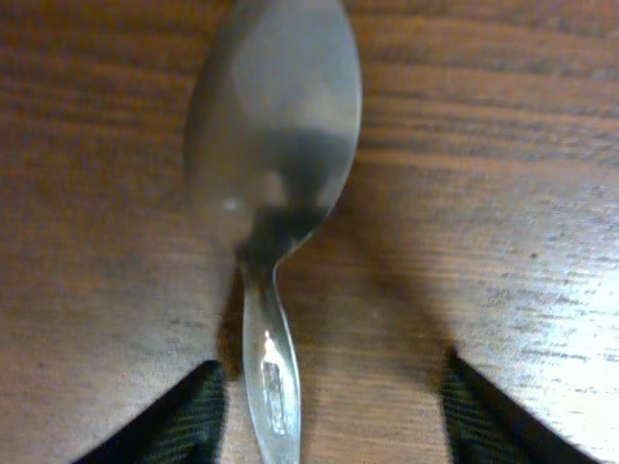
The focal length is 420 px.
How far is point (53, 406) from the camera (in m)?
0.106
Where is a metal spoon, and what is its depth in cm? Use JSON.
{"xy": [274, 117], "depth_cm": 6.8}
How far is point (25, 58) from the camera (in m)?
0.071
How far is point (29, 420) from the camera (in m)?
0.108
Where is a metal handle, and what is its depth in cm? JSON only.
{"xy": [271, 365], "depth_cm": 8.7}
